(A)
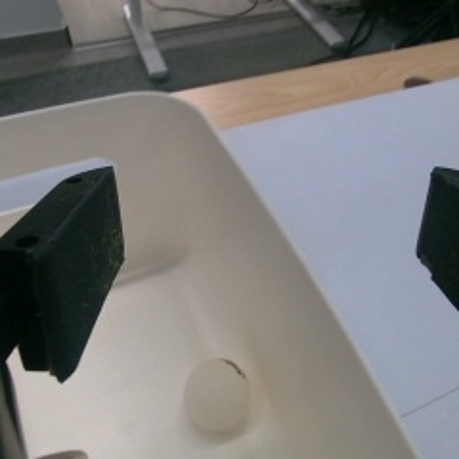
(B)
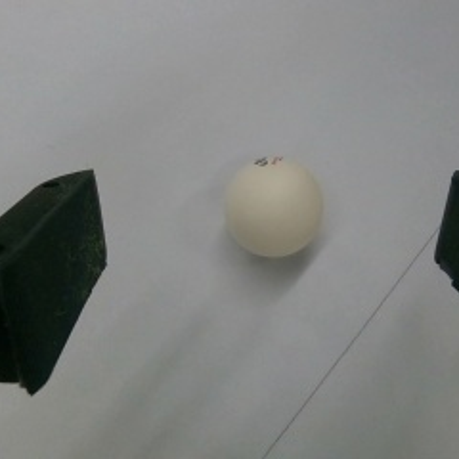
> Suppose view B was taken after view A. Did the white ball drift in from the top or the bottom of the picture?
The bottom.
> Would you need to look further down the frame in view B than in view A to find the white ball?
No.
